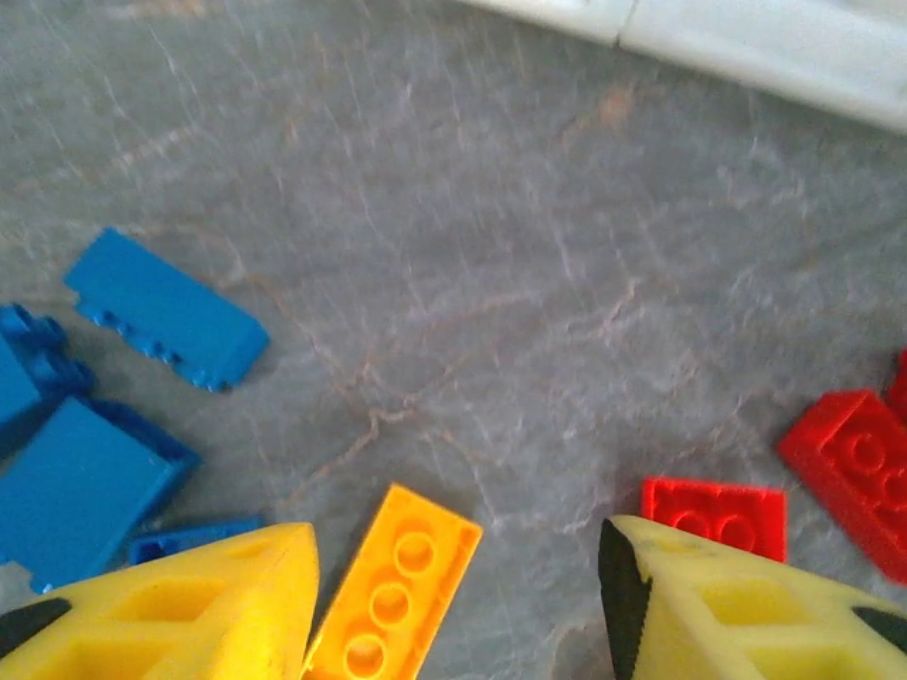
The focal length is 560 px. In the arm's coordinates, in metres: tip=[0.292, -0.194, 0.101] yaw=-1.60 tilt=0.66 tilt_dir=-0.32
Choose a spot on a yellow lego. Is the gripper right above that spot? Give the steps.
Yellow lego: at (383, 622)
Spot straight below the gripper: (401, 499)
Offset right in the image ~ -0.005 m
Offset up in the image ~ -0.035 m
Image right, in the arm's axes = (cos(yaw), sin(yaw)) = (cos(-1.60), sin(-1.60)) = (-0.029, -1.000)
Image up, in the arm's axes = (-sin(yaw), cos(yaw)) = (1.000, -0.029)
Move = offset right * image right + offset up * image up = -0.005 * (-0.029, -1.000) + (-0.035) * (1.000, -0.029) = (-0.035, 0.006) m
New position = tip + move = (0.292, -0.194) + (-0.035, 0.006) = (0.257, -0.188) m
Length of the move = sqrt((-0.035)**2 + 0.006**2) = 0.036 m
Lined up (within 0.02 m)? 0.036 >= 0.02, so no
